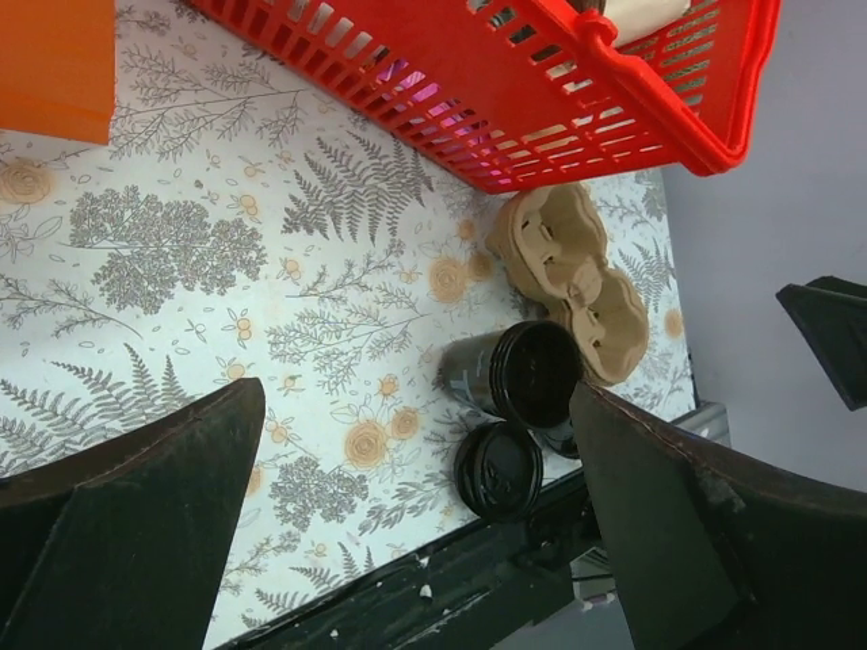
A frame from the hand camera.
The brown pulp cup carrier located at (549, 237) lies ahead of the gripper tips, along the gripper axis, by 33.6 cm.
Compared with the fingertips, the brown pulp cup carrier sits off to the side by 12.7 cm to the right.
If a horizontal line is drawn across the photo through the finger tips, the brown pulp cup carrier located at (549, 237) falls above it.
